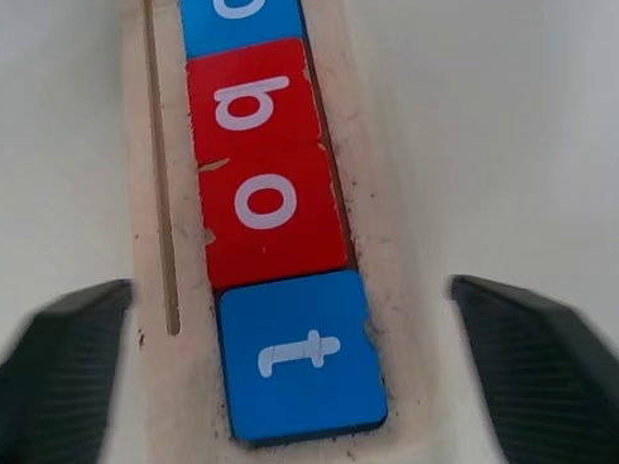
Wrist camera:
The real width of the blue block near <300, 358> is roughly 0.029 metres.
